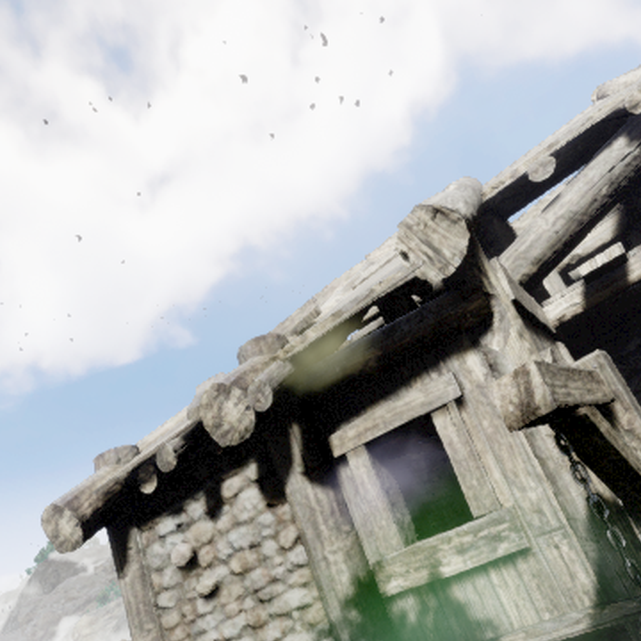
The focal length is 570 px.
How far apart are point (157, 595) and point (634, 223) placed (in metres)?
12.1

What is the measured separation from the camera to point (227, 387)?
15.9ft

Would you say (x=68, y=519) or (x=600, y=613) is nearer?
(x=600, y=613)

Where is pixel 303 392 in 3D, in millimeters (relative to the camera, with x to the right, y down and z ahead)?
(-160, 726, 5470)

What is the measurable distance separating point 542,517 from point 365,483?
156cm

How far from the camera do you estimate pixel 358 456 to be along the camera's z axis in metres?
5.10

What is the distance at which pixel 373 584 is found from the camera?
4.72 metres

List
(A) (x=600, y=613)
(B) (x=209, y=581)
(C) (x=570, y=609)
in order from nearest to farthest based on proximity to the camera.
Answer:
(A) (x=600, y=613)
(C) (x=570, y=609)
(B) (x=209, y=581)

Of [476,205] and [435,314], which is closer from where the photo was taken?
[435,314]

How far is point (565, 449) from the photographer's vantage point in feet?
6.59

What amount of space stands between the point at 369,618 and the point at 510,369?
2.42 metres

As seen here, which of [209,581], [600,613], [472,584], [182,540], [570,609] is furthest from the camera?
[182,540]

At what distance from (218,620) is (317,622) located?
48.7 inches

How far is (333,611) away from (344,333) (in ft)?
11.8

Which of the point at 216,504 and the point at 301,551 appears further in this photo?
the point at 216,504

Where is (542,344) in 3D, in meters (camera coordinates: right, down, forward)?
(2.24, 0.27, 5.68)

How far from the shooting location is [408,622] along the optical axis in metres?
4.52

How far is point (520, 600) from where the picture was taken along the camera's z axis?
410cm

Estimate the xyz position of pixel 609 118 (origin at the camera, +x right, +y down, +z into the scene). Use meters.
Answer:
(3.61, -2.45, 7.40)

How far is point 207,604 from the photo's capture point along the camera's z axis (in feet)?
18.3

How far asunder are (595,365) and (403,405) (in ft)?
6.95

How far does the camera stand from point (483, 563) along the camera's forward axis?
13.8 ft

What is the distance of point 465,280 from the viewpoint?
4818 mm
